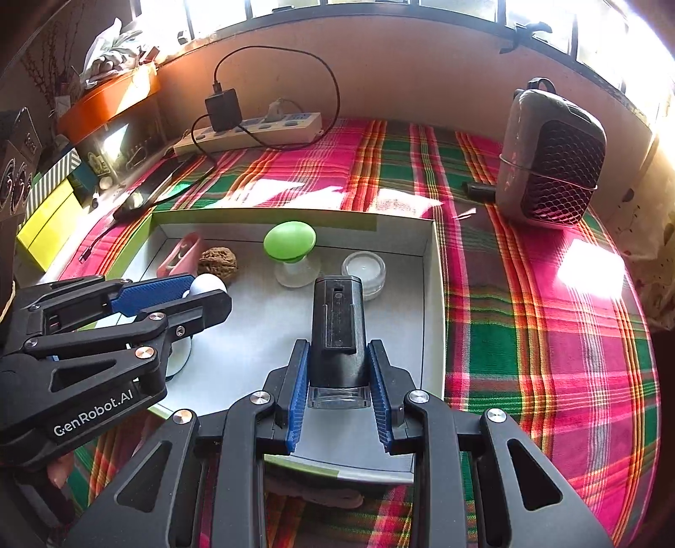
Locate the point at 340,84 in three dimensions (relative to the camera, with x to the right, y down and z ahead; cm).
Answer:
(0.8, -33.1, 34.1)

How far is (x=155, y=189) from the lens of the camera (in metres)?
0.271

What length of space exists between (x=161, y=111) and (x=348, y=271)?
59.6 centimetres

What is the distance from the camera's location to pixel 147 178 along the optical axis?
0.309m

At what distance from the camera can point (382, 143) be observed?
12.27 inches

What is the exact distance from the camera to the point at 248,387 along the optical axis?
135 mm

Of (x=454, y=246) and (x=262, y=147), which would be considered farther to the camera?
(x=262, y=147)

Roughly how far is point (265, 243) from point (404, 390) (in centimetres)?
11.8

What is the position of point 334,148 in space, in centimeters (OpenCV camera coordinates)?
(-0.1, -17.4, 30.5)

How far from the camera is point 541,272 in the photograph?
170 mm

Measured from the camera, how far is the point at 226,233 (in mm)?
199

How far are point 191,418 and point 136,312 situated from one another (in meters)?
0.091

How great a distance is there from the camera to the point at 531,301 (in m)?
0.154

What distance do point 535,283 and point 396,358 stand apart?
0.135m

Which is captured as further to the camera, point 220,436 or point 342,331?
point 342,331

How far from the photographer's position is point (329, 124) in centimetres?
36.5

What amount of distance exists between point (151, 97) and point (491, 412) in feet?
2.227

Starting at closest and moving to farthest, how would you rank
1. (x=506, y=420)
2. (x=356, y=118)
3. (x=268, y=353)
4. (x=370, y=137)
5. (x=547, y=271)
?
(x=506, y=420), (x=268, y=353), (x=547, y=271), (x=370, y=137), (x=356, y=118)

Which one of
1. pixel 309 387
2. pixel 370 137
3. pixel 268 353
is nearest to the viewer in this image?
pixel 309 387

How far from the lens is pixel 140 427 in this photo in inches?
4.04

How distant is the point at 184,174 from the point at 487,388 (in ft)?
1.410

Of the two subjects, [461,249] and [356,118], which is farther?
[356,118]

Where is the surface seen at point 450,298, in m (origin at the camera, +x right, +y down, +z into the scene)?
(0.077, 0.011, 0.163)
